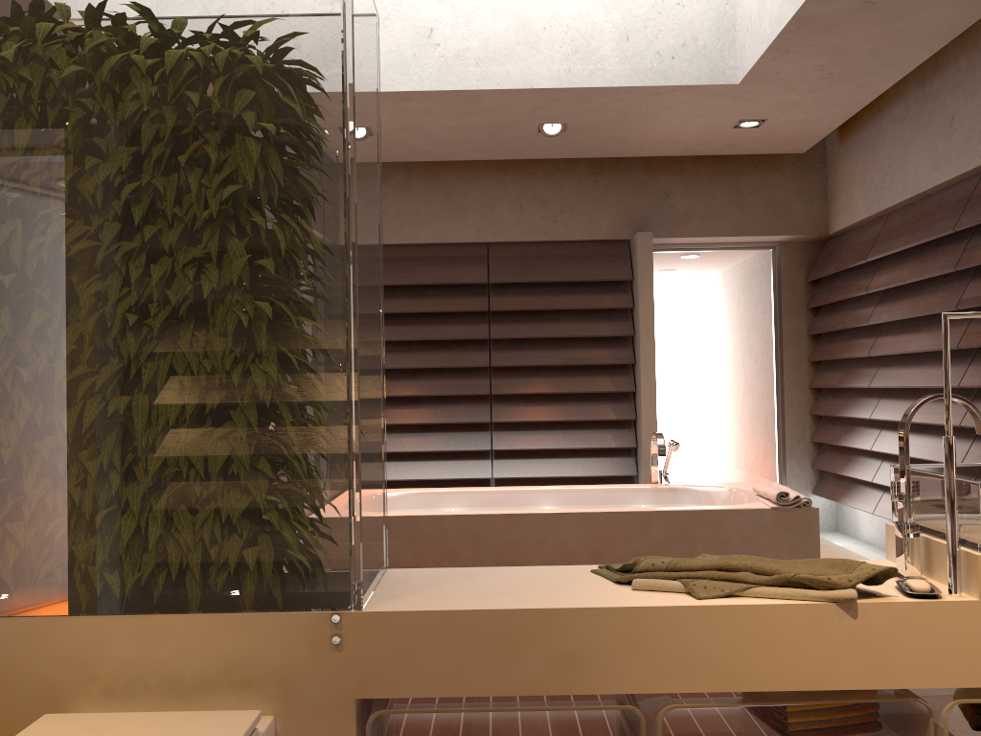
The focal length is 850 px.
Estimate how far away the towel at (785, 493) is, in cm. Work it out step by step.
Endpoints: (752, 487), (810, 506)
Physical size ≈ 25.2 cm
Size in the image = √((810 - 752)² + (506 - 487)²) = 61 px
Depth = focal length × physical size / size in the image = 850 × 25.2 / 61 = 351.1 cm
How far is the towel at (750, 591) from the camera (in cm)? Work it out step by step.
Endpoints: (631, 584), (857, 596)
Physical size ≈ 43.1 cm
Size in the image = √((857 - 631)² + (596 - 584)²) = 226 px
Depth = focal length × physical size / size in the image = 850 × 43.1 / 226 = 162.1 cm
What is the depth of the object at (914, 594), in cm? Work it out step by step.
Endpoints: (895, 588), (941, 591)
Physical size ≈ 8.2 cm
Size in the image = √((941 - 895)² + (591 - 588)²) = 46 px
Depth = focal length × physical size / size in the image = 850 × 8.2 / 46 = 151.5 cm
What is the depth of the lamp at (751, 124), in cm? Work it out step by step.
Endpoints: (735, 123), (763, 123)
Physical size ≈ 16.4 cm
Size in the image = 763 - 735 = 28 px
Depth = focal length × physical size / size in the image = 850 × 16.4 / 28 = 497.9 cm
